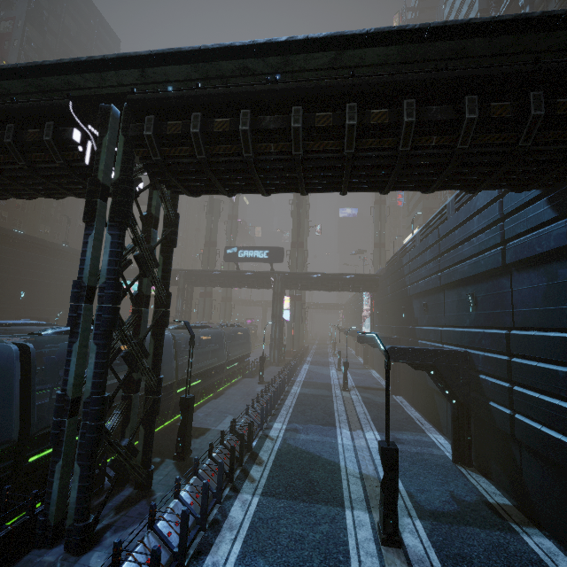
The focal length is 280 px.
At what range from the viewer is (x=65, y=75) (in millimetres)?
7602

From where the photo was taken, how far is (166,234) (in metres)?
10.2

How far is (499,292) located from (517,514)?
7.47 m

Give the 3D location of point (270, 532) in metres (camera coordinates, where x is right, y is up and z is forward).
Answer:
(-0.36, -6.96, 7.91)

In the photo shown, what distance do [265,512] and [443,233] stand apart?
51.6ft

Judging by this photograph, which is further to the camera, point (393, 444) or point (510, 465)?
point (510, 465)

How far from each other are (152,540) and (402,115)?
38.2ft

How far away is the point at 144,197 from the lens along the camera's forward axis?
166 feet

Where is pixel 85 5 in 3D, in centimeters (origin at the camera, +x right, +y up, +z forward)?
(-3597, 5045, 5150)

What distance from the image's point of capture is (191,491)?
26.2 ft

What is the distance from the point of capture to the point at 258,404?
57.1ft

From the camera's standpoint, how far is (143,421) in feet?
31.8

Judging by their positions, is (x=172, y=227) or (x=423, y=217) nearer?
(x=172, y=227)

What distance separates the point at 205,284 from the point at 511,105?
36.9 metres

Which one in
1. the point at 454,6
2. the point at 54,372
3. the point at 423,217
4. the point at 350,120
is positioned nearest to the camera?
the point at 350,120

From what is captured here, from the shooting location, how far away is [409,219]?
63969mm

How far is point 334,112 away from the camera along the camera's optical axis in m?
7.06

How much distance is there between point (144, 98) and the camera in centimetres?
763

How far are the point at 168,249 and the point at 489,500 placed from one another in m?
14.5

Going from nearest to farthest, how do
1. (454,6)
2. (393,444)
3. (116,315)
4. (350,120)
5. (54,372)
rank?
(350,120) → (116,315) → (393,444) → (54,372) → (454,6)

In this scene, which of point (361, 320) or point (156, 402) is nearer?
point (156, 402)

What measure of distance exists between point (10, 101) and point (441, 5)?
66.5 meters

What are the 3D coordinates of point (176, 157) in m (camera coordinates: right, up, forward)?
(-3.06, 3.61, 8.12)
